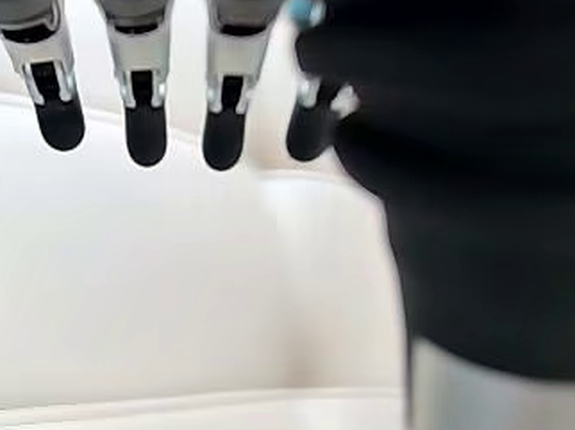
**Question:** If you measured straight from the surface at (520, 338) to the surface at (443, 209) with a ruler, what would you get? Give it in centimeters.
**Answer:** 2

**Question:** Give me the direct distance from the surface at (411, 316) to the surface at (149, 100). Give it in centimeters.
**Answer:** 11

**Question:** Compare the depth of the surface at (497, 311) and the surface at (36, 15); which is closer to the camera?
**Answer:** surface at (497, 311)

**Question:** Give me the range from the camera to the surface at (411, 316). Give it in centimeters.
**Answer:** 8

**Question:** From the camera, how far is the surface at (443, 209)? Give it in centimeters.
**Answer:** 7

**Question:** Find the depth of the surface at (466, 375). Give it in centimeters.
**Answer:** 8

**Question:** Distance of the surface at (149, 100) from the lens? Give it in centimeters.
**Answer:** 16

